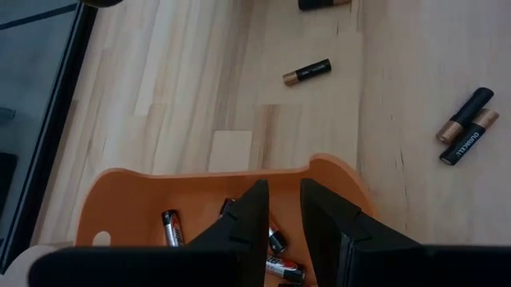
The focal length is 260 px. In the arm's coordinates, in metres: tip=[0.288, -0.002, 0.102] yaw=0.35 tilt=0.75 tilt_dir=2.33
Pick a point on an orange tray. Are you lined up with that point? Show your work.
Orange tray: pixel (144, 199)
Where the gripper would land, going straight down: (317, 210)
Gap right in the picture ≈ -0.145 m
Gap up in the picture ≈ 0.011 m
Picture right, in the arm's axes = (cos(yaw), sin(yaw)) = (cos(0.35), sin(0.35)) = (0.939, 0.343)
Picture up, in the arm's axes = (-sin(yaw), cos(yaw)) = (-0.343, 0.939)
Move = gap right * picture right + gap up * picture up = -0.145 * (0.939, 0.343) + 0.011 * (-0.343, 0.939) = (-0.140, -0.039) m
Target = tip + move = (0.288, -0.002) + (-0.140, -0.039) = (0.148, -0.041) m
Distance to move = sqrt((-0.140)^2 + (-0.039)^2) = 0.145 m
Lined up (within 0.02 m)? 0.145 >= 0.02, so no
